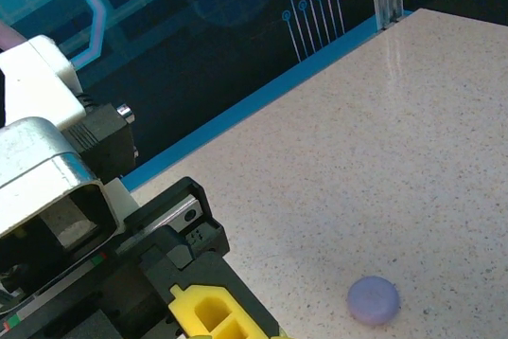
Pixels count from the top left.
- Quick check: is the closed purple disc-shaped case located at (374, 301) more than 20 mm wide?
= yes
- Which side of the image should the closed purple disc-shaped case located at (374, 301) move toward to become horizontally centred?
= left
